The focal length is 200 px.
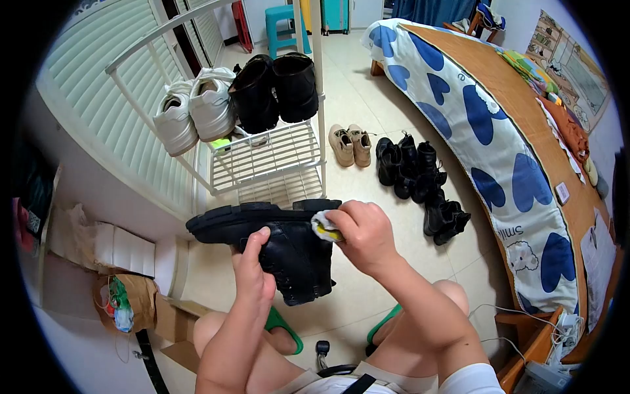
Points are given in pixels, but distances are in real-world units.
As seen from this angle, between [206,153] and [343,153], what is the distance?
0.712 metres

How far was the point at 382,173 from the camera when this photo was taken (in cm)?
85.9

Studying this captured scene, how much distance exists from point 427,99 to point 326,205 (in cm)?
89.3

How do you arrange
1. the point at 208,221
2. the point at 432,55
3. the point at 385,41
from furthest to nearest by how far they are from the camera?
1. the point at 385,41
2. the point at 432,55
3. the point at 208,221

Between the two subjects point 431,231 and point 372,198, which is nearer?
point 431,231

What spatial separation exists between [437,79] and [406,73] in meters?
0.233

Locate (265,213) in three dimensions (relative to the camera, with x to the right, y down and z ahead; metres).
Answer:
(-0.079, 0.022, 0.282)

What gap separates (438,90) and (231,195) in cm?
108.8

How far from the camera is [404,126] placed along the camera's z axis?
101.5 cm

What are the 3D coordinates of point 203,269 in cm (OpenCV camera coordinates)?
(-49.6, 30.1, 71.6)

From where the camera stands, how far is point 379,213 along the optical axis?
29.2cm

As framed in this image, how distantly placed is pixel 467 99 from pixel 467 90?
44 mm

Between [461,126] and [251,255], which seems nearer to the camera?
[251,255]

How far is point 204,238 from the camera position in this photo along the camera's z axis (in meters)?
0.258

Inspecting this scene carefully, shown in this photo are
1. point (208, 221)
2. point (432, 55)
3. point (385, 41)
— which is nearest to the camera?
point (208, 221)

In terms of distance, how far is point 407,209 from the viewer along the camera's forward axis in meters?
0.834

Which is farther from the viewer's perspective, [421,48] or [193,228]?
[421,48]

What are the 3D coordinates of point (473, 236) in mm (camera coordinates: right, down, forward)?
(721, 179, 744)

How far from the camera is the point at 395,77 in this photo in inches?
38.11

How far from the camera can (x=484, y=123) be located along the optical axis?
22.67 inches

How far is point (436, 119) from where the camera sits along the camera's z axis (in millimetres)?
837

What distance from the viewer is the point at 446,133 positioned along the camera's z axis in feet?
2.630

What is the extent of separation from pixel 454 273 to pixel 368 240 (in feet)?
2.384
